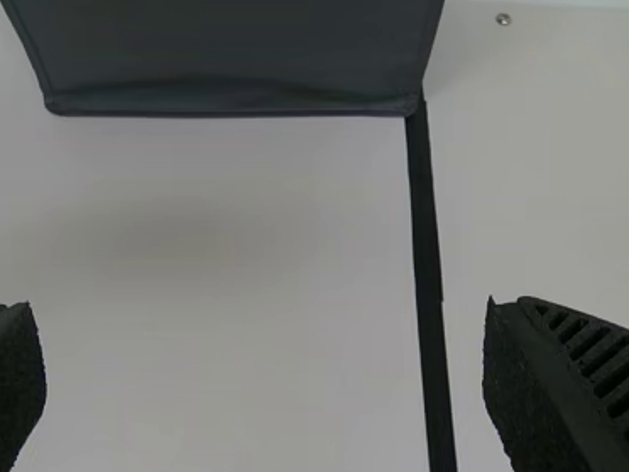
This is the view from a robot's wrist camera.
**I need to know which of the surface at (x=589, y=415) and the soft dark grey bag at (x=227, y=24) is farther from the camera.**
The soft dark grey bag at (x=227, y=24)

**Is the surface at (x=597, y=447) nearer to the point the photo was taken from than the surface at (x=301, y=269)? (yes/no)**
Yes

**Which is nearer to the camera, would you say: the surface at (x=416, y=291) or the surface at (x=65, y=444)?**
The surface at (x=65, y=444)

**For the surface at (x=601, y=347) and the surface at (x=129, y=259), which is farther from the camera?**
The surface at (x=129, y=259)

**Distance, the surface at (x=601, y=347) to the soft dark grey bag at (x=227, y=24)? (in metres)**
About 0.400 m

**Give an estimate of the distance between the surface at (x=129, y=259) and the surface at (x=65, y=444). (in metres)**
About 0.133 m

